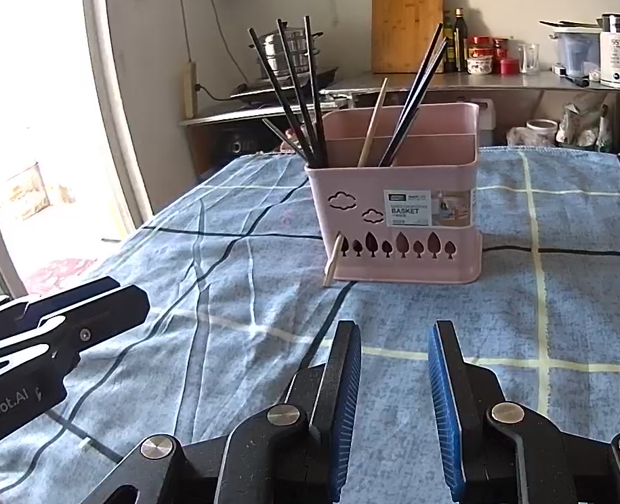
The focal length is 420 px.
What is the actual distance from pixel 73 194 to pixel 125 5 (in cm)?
245.4

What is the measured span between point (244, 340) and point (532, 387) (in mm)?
224

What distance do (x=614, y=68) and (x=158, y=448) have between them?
1.40 metres

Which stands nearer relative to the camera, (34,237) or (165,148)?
(165,148)

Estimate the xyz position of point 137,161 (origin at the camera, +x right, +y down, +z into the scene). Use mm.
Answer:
(-690, -338, 1515)

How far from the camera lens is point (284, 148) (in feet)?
5.18

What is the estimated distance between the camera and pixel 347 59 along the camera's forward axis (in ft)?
5.69

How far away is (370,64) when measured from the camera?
164.4cm

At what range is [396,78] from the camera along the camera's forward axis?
1448 millimetres

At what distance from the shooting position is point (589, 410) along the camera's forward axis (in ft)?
0.66

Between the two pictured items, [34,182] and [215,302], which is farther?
[34,182]

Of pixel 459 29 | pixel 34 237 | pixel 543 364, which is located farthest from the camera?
pixel 34 237

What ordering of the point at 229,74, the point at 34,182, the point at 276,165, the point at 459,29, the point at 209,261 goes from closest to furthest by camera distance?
the point at 209,261, the point at 276,165, the point at 459,29, the point at 229,74, the point at 34,182

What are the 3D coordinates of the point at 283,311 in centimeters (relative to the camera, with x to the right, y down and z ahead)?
(-2.4, 5.2, 36.4)

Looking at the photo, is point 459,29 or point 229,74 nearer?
point 459,29

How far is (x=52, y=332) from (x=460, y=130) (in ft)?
1.20

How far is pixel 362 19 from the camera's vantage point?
161.3cm

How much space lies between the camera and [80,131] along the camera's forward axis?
1.51 metres

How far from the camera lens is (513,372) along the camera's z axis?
24.6 centimetres

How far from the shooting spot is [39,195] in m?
3.60

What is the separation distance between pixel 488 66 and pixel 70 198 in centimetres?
354.2

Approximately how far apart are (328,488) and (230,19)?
2095 mm

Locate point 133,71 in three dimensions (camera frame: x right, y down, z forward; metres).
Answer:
(-0.709, -0.668, 1.404)
